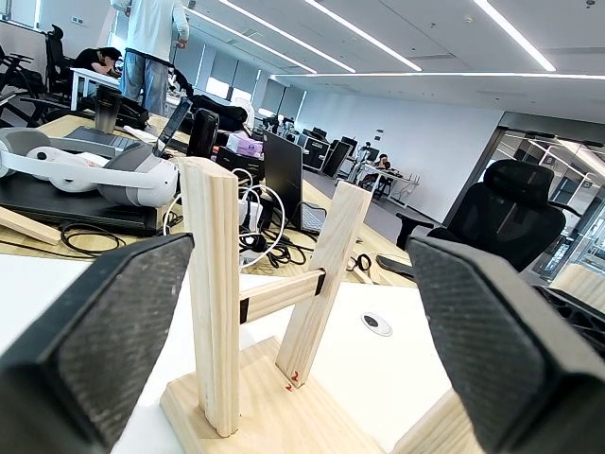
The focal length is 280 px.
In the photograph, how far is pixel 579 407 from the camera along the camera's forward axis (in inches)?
1.69

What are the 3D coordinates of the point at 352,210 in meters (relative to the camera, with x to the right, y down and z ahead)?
(0.039, -0.018, 0.214)

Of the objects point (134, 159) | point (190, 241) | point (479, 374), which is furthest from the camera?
point (134, 159)

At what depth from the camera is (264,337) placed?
0.384 m

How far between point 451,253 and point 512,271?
13 millimetres

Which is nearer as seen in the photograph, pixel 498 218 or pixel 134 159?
pixel 134 159

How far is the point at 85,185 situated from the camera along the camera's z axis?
503 millimetres

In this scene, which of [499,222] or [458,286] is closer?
[458,286]

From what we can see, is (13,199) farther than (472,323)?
Yes

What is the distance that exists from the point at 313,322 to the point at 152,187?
40.3 centimetres

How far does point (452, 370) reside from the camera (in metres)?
0.073

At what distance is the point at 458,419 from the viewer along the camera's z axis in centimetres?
20.6

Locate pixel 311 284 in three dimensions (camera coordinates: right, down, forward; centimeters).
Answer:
(0.9, 4.4, 25.0)

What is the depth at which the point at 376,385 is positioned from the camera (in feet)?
1.252

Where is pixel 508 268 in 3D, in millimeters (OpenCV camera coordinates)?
(48, 8, 67)

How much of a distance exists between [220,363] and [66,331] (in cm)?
14.4

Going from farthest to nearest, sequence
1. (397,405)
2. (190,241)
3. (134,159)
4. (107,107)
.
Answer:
(107,107)
(134,159)
(397,405)
(190,241)

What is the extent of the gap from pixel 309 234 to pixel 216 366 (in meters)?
0.683

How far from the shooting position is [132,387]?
6.6 centimetres

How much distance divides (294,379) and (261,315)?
0.134 meters

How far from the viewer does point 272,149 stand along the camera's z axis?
38.18 inches

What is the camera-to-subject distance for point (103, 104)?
3.456ft

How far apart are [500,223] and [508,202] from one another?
0.335ft
